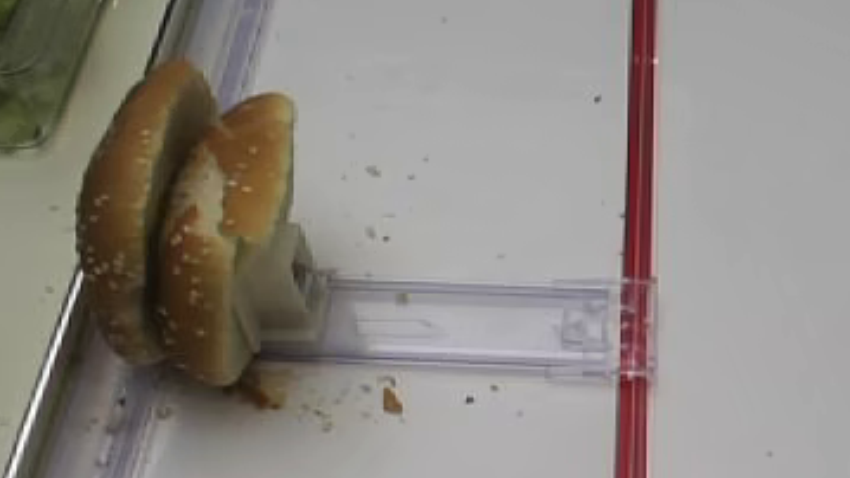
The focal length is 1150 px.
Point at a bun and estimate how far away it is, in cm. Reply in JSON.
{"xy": [166, 114], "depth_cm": 32.9}
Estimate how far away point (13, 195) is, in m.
0.43
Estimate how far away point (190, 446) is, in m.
0.38
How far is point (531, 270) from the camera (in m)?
0.41
